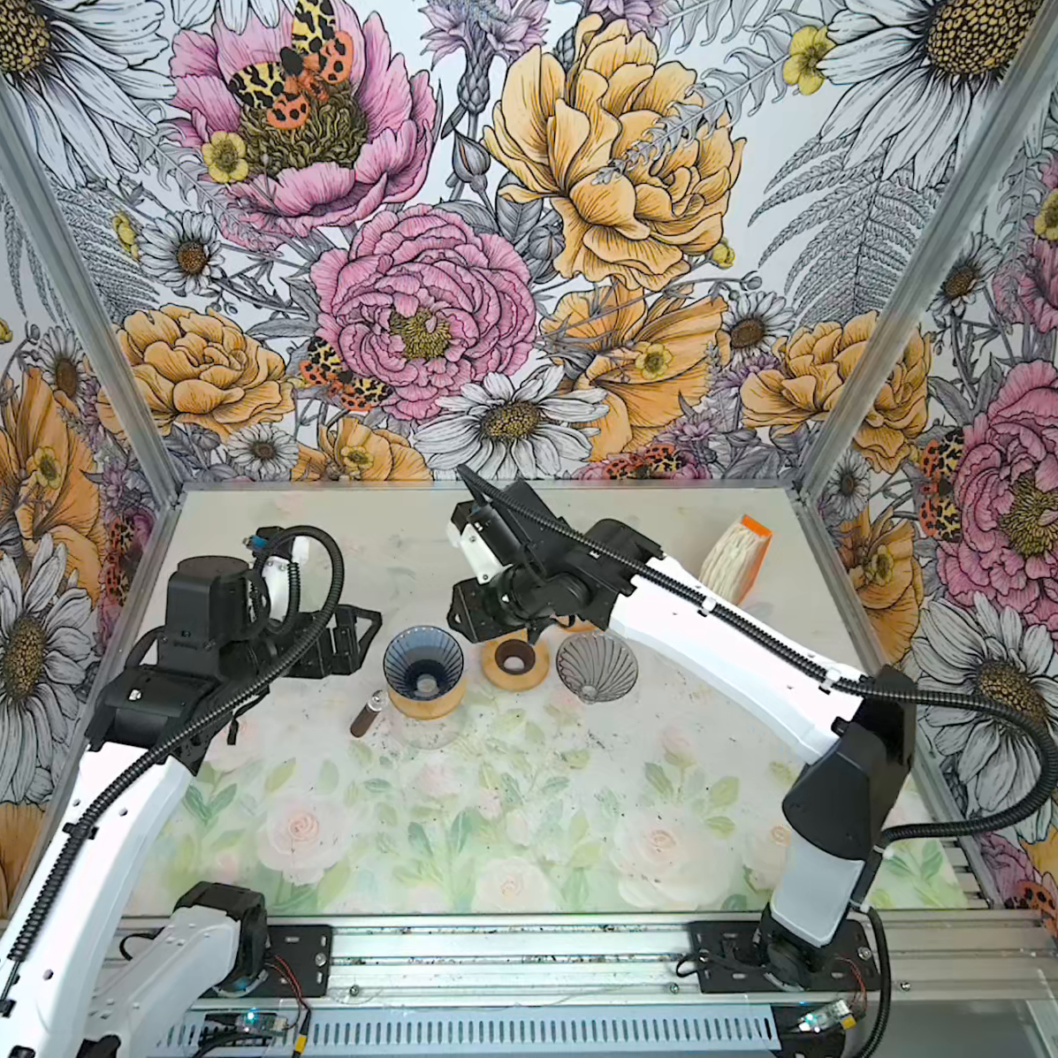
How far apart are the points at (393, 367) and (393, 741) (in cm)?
58.1
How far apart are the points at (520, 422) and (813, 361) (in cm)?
48.5
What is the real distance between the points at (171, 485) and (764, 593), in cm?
106.3
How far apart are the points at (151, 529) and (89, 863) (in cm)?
90.2
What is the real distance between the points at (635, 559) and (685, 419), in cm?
71.4
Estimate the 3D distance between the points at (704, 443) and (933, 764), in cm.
60.9
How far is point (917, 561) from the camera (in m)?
0.99
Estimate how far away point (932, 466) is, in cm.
96.2
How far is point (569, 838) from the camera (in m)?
0.84
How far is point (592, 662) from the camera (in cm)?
95.2
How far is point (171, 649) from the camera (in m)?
0.54
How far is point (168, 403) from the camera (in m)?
1.14
